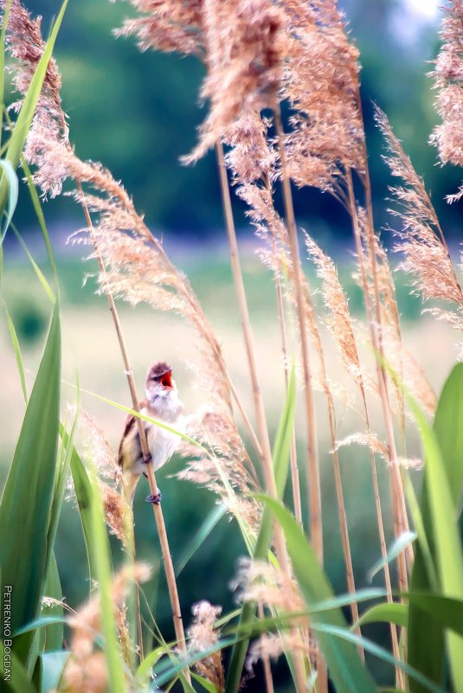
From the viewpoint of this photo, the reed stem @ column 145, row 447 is 1.21m away.
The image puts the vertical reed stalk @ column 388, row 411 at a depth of 1.11m.
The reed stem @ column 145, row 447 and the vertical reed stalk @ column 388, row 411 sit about 0.31m from each other.
